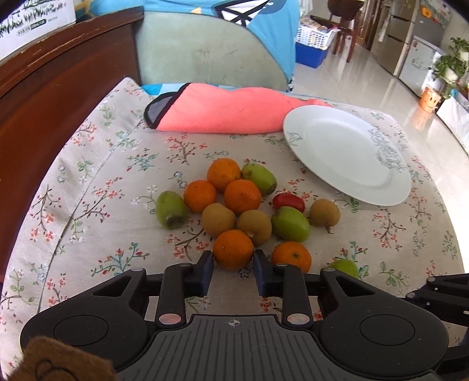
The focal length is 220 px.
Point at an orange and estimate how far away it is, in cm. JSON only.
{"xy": [233, 249], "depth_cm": 15.7}
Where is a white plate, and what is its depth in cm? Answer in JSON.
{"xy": [342, 148], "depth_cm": 27.6}
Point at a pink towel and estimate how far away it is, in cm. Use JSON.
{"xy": [201, 107], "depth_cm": 27.0}
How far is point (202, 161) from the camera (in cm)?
24.4
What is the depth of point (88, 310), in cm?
5.7
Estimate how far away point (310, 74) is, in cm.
133.8
